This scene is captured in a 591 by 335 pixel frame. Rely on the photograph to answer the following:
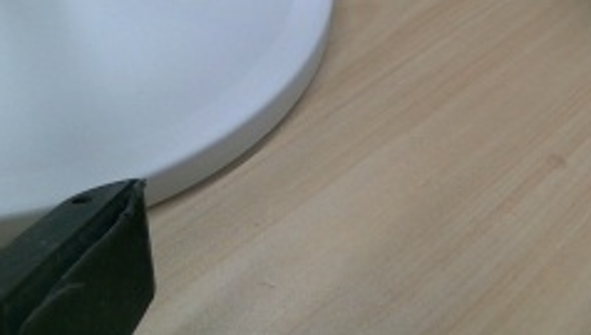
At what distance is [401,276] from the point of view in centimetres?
13.9

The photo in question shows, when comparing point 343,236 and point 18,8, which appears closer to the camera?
point 343,236

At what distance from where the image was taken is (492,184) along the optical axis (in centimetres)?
15.9

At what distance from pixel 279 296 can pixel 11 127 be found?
8.0 cm

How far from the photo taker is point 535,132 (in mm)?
174

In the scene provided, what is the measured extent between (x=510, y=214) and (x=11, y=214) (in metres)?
0.130

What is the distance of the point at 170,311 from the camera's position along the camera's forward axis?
0.129m

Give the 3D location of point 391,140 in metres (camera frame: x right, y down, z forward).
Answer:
(0.030, -0.009, 0.166)

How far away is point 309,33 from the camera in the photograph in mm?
174

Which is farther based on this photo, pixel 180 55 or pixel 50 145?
pixel 180 55

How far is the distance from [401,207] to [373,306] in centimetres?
3.1

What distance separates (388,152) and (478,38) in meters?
0.071

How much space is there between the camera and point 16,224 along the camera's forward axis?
129mm

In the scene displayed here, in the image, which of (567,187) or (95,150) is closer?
(95,150)

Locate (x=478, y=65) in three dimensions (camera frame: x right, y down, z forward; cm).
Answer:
(6.6, -3.7, 19.0)

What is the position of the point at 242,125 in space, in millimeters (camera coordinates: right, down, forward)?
(-14, -12, 150)

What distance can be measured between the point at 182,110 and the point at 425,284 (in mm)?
80

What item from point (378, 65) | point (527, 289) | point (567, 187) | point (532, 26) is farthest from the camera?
point (532, 26)

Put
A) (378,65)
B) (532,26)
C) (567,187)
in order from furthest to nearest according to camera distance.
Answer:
1. (532,26)
2. (378,65)
3. (567,187)

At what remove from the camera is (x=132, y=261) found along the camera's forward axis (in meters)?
0.087

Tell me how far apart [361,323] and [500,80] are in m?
0.106

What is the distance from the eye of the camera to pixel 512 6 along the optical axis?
0.214m

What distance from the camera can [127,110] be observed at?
0.489 ft
